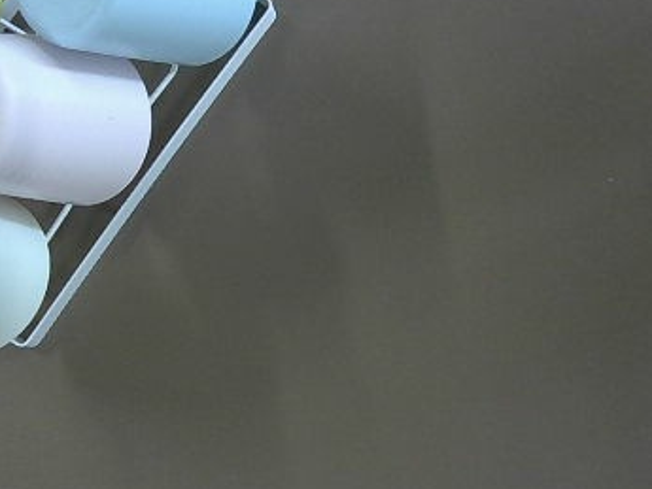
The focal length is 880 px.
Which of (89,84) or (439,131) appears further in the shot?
(439,131)

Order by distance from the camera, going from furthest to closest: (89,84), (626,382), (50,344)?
1. (50,344)
2. (626,382)
3. (89,84)

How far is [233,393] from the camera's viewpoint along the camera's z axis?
17.69 inches

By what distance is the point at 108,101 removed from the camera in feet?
1.176

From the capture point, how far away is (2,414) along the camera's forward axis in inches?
18.11

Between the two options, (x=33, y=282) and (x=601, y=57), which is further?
(x=601, y=57)

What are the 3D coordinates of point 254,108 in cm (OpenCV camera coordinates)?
(-3.8, -7.3, 46.9)

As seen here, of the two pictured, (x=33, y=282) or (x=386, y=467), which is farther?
(x=386, y=467)

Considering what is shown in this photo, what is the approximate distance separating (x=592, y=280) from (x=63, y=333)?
0.273 metres

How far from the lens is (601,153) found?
0.447 metres

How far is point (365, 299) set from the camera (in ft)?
1.473

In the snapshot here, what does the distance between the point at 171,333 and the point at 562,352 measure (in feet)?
0.647

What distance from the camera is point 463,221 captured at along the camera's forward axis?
450 mm

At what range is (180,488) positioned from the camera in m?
0.445

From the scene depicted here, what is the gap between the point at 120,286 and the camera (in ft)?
1.519

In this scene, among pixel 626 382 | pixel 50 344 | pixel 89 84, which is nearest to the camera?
pixel 89 84

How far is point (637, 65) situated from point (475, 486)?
0.225 m

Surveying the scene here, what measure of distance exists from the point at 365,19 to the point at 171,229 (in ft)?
0.499

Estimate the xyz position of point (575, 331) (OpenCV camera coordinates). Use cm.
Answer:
(12.1, 4.2, 43.7)

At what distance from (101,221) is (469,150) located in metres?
0.198

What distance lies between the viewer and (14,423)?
45.9cm

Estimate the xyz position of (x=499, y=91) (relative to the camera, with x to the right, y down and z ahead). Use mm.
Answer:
(89, -78, 457)

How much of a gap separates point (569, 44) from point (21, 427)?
13.70 inches
